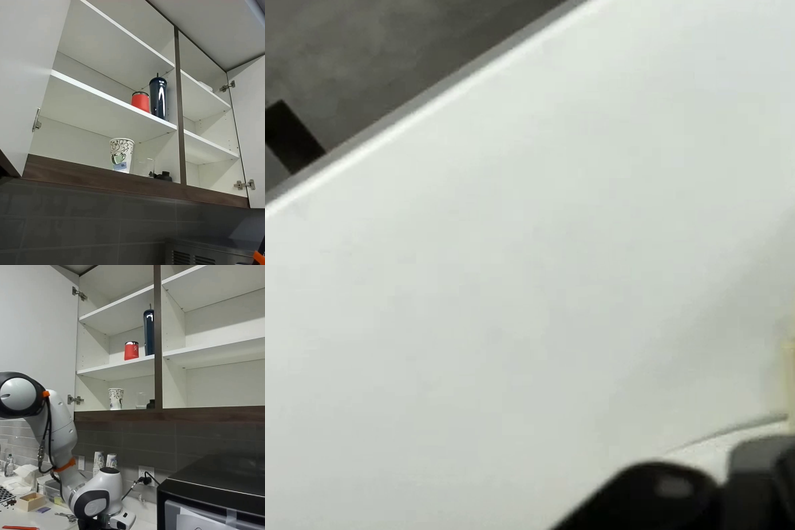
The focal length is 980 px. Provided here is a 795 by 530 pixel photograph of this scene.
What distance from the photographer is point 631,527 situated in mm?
110

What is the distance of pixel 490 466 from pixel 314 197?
8.3cm

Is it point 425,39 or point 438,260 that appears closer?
point 438,260

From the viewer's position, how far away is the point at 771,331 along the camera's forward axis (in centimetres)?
25.0

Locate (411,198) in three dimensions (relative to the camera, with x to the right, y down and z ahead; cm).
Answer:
(-2.7, -1.6, 25.0)

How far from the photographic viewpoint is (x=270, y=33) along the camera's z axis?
121.3cm

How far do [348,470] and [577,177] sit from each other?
10.3 cm

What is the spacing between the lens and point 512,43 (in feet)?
0.78

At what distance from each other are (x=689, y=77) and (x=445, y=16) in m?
0.98

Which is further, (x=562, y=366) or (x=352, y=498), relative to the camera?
(x=352, y=498)

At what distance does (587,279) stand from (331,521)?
0.10 m

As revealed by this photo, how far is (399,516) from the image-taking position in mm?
280

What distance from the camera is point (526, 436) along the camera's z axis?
0.27m

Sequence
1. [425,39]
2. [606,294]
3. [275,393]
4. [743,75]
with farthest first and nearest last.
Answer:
1. [425,39]
2. [275,393]
3. [606,294]
4. [743,75]

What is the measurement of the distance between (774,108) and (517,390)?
9.9 cm

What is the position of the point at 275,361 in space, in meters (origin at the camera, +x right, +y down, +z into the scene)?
(-0.063, 0.025, 0.270)

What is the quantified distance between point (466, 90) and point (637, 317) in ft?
0.23

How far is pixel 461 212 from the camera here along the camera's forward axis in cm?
24.9

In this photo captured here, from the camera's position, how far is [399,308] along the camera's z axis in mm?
260

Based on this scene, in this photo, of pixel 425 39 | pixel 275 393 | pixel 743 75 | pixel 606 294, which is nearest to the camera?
pixel 743 75

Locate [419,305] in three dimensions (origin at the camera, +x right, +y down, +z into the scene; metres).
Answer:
(-0.027, 0.010, 0.258)

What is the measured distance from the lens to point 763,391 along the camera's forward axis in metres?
0.26

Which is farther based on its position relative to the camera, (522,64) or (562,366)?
(562,366)
